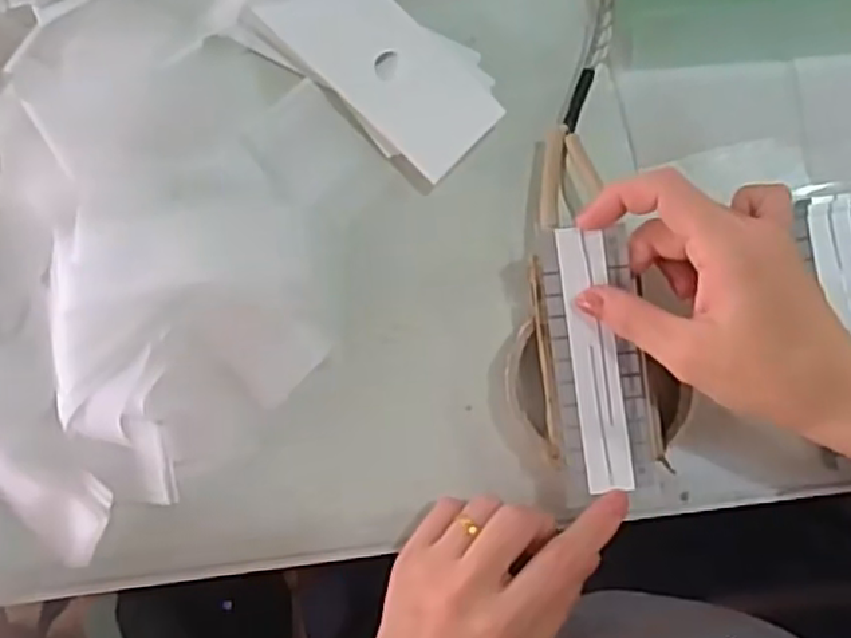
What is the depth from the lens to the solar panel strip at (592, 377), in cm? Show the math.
Opposite edges: (569, 225), (621, 491)
True size across the line of sight ≈ 12.6 cm
Size in pixels = √((621 - 569)² + (491 - 225)²) = 271 px
Focal length ≈ 880 px
Depth = focal length × true size / size in pixels = 880 × 12.6 / 271 = 40.9 cm
